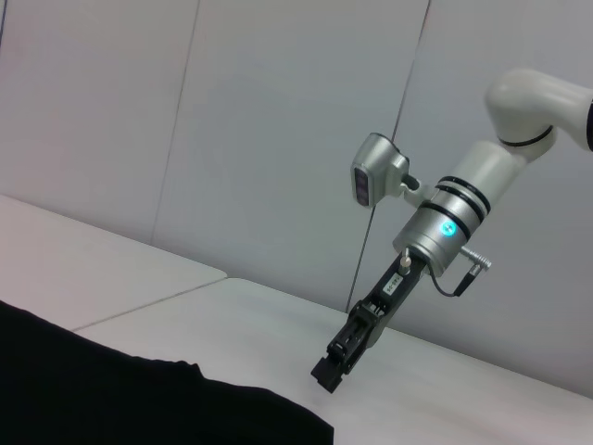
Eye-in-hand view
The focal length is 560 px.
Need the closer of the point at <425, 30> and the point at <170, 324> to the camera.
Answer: the point at <170, 324>
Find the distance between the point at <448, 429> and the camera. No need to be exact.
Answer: 55 centimetres
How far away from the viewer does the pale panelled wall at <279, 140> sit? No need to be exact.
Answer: 86 centimetres
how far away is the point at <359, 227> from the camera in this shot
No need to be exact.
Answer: 84 centimetres
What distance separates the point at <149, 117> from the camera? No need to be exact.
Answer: 91 centimetres
